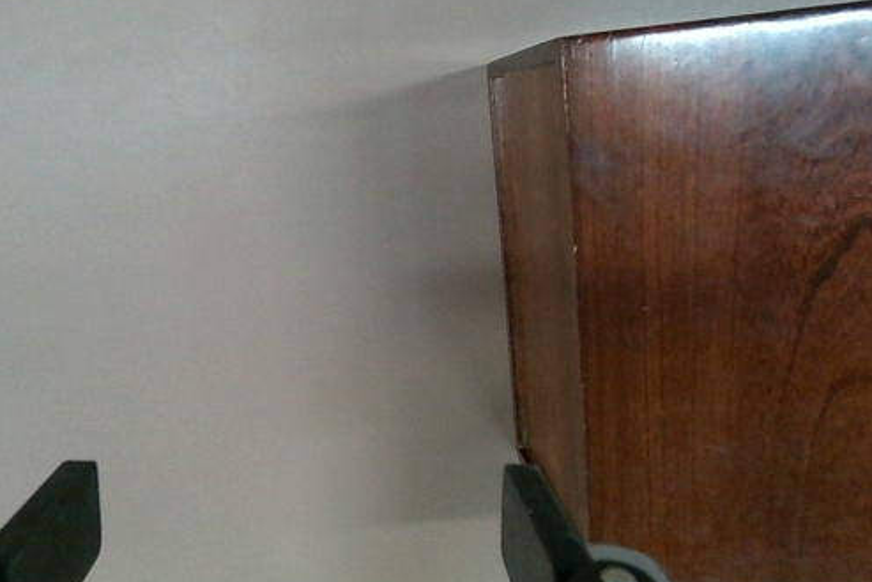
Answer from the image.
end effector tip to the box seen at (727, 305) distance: 12.2 inches
